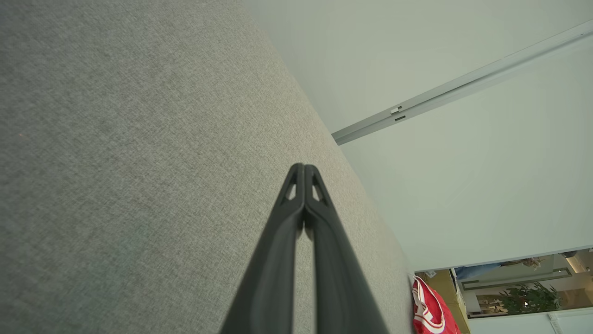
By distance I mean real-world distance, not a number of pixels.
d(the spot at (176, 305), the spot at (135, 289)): 2.4cm
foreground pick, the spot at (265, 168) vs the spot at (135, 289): The spot at (135, 289)
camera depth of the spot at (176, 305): 12.1cm
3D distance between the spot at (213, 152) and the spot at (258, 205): 6.2cm
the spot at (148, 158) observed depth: 13.2cm
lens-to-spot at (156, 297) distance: 11.5cm
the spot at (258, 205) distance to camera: 20.4cm
